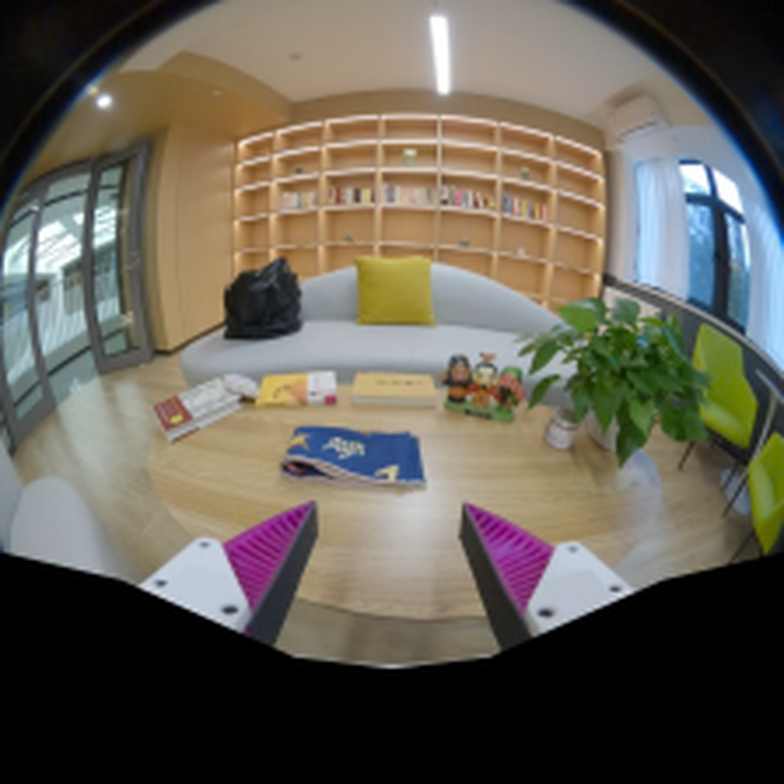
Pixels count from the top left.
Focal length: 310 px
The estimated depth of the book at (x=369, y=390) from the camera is 74.6 centimetres.
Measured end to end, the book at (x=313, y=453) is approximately 23.1 centimetres.
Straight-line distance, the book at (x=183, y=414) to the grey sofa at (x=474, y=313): 147.3 centimetres.
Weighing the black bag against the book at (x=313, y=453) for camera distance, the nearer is the book.
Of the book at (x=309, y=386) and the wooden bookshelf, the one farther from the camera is the wooden bookshelf.
